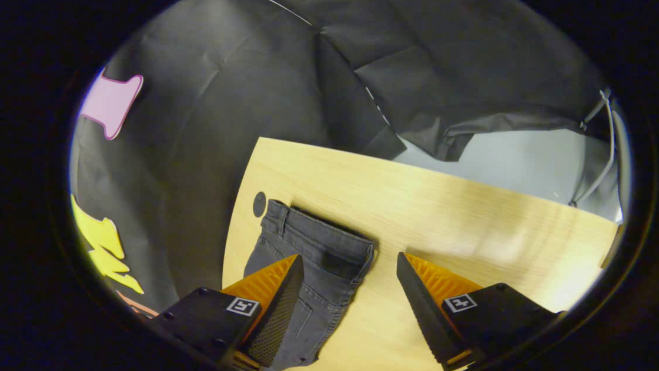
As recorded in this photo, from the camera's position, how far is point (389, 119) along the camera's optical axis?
81.2cm

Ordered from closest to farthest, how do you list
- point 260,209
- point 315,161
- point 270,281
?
1. point 270,281
2. point 315,161
3. point 260,209

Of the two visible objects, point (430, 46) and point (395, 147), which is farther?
point (395, 147)

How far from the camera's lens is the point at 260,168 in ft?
1.288

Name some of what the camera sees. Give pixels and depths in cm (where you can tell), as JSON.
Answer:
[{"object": "table", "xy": [471, 217], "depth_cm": 11.4}, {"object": "jeans", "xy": [312, 276]}]

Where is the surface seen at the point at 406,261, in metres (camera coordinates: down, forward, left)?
(0.063, 0.117, -0.054)

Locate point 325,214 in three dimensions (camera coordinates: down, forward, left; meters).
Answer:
(0.039, 0.219, 0.004)

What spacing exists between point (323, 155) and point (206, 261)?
50.9 cm

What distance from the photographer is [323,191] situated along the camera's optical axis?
0.760 ft

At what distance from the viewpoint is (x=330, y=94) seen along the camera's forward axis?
54.9 centimetres

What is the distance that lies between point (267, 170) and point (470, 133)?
897mm

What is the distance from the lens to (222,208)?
46.1 cm

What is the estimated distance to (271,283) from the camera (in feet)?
0.318

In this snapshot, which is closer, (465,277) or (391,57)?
(465,277)

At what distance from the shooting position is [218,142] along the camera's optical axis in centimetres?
41.1

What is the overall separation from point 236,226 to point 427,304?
44.9cm

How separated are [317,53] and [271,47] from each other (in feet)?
0.496

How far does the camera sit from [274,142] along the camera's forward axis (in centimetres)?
38.3
